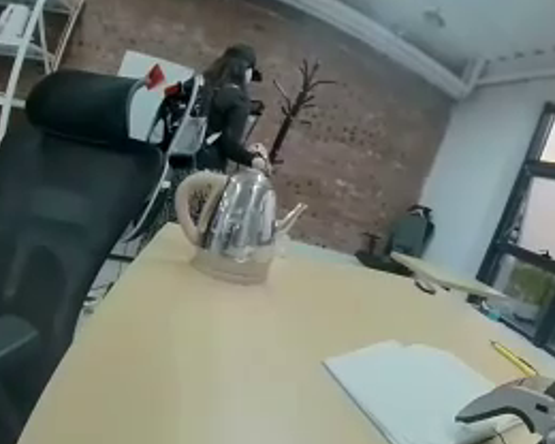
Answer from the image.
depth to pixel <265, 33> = 3.3 m
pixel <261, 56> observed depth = 3.3 m
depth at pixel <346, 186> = 3.6 m
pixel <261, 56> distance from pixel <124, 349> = 3.4 m
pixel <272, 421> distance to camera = 0.3 m
